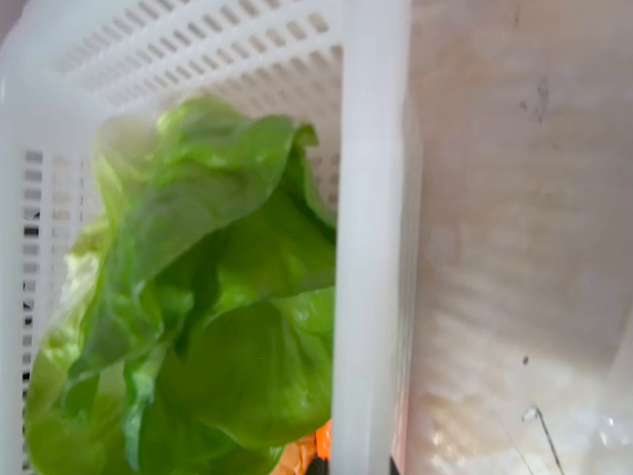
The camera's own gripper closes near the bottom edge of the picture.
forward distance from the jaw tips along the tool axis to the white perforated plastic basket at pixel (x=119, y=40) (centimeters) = 12.0
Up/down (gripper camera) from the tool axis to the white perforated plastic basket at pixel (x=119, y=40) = up
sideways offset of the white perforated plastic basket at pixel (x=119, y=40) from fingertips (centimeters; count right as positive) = -9.8
